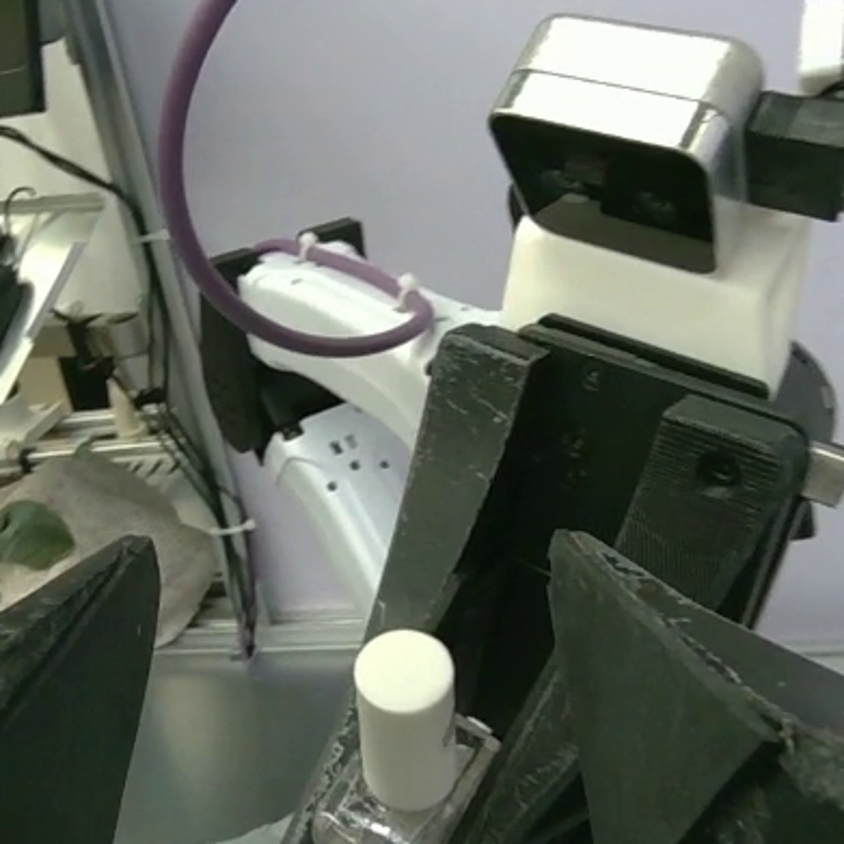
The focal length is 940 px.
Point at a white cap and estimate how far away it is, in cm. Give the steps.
Pixel: (402, 668)
Edge pixels: (358, 722), (451, 719)
Size in the image = √((451 − 358)² + (722 − 719)²) = 93 px
Real size ≈ 1.4 cm
Distance from the camera = focal length × real size / size in the image = 940 × 1.4 / 93 = 14.2 cm
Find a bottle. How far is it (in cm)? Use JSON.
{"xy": [396, 801], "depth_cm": 15.6}
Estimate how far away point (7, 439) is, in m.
1.337
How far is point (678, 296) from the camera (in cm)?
18.4
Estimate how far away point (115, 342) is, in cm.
78.1
